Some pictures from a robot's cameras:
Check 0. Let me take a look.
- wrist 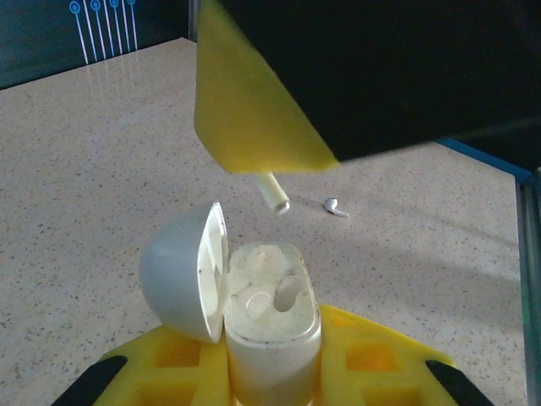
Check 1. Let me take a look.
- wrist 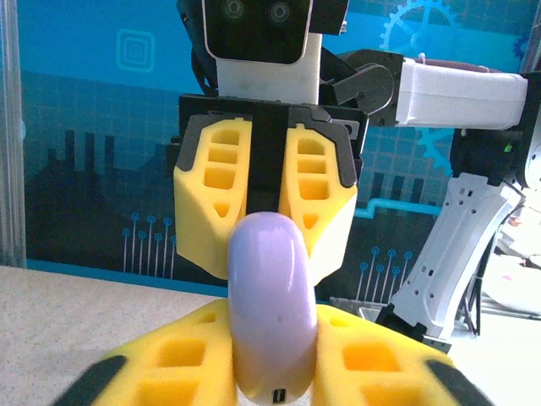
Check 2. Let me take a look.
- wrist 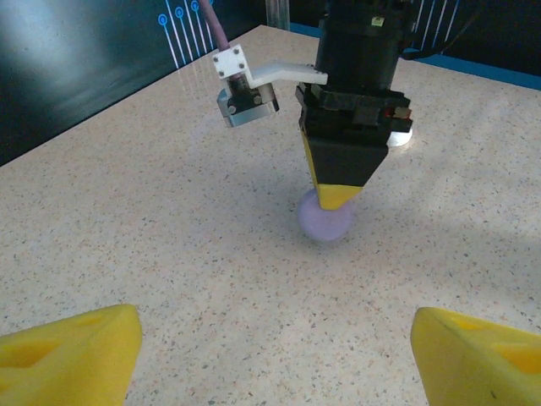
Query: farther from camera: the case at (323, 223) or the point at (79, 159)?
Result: The point at (79, 159) is farther.
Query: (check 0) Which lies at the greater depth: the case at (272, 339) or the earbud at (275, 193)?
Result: My answer is the earbud.
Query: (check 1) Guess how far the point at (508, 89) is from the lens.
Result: 32.7 centimetres or so.
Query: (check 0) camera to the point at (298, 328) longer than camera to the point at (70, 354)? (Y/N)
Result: N
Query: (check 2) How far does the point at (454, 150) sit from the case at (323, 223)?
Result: 23.2 centimetres
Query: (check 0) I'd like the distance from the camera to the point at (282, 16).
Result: Approximately 4.8 centimetres.
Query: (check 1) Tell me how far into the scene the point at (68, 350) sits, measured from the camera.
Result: Somewhere near 48.3 centimetres.
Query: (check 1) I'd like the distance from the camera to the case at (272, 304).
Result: Maybe 6.8 centimetres.
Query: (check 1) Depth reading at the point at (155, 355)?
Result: It's 6.4 centimetres away.
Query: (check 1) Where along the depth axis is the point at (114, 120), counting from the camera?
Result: Looks like 68.8 centimetres.
